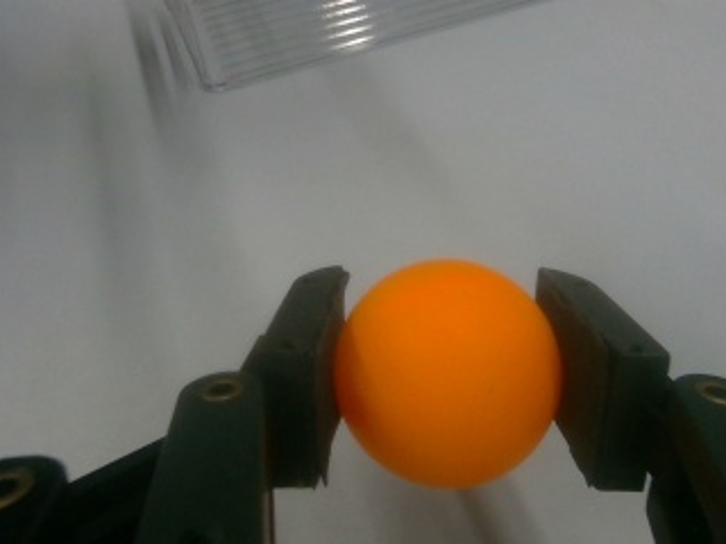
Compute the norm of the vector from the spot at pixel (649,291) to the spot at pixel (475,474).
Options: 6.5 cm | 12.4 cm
12.4 cm
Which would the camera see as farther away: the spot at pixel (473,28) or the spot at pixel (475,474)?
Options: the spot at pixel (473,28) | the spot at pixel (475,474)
the spot at pixel (473,28)
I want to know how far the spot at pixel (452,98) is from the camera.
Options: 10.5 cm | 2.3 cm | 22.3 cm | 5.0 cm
22.3 cm
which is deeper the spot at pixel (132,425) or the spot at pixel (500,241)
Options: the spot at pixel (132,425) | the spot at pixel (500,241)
the spot at pixel (500,241)
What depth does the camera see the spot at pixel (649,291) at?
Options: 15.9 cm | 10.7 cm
15.9 cm
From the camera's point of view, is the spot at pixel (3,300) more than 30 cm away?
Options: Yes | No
No
